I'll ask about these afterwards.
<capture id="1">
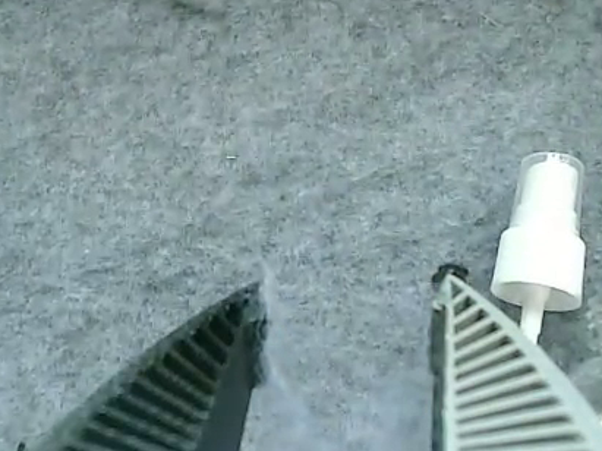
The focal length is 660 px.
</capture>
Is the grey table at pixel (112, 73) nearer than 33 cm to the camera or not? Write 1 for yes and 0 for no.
1
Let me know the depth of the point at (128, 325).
Maybe 20.3 cm.
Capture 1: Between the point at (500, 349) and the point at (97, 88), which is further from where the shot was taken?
The point at (97, 88) is the more distant one.
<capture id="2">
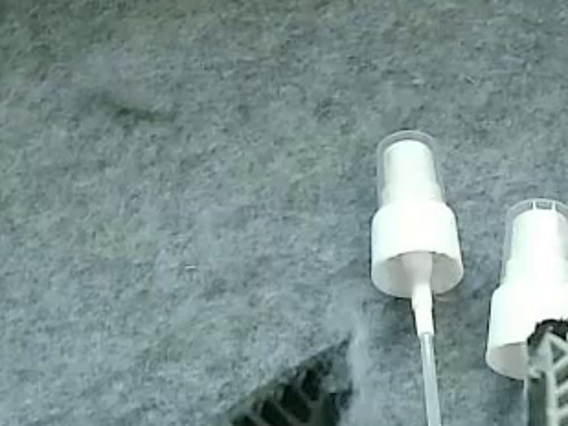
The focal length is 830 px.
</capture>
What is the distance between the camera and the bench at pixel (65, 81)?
29.4 cm.
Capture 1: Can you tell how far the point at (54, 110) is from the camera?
Maybe 23.3 cm.
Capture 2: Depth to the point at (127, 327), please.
23.4 cm from the camera.
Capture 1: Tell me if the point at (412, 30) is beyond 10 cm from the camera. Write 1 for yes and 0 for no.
1
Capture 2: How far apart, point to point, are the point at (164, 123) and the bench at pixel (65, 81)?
Around 4.6 cm.
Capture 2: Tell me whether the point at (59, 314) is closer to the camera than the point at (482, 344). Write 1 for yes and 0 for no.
0
